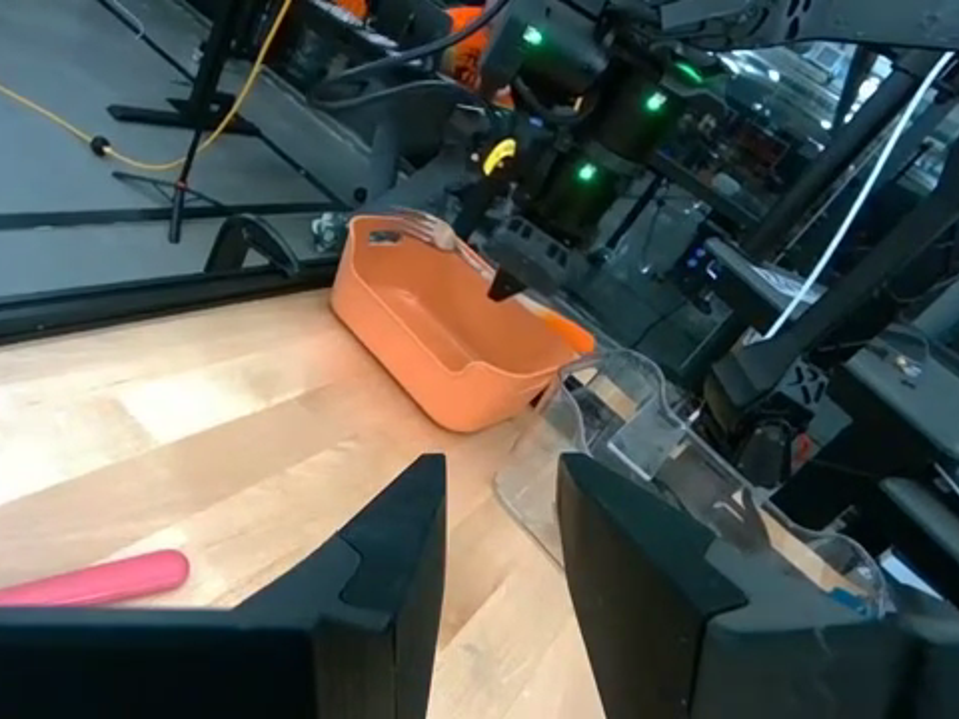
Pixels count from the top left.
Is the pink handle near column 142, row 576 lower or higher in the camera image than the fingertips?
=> In the camera image, the pink handle near column 142, row 576 appears lower than the fingertips.
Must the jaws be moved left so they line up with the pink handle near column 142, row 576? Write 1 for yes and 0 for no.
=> 1
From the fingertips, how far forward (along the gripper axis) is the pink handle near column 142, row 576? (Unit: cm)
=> The pink handle near column 142, row 576 is 14.9 cm ahead.
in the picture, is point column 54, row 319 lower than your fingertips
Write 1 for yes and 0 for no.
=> 0.
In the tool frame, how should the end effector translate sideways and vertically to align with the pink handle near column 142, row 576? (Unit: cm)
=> It's 14.7 cm to the left and 13.7 cm down in the gripper's frame.
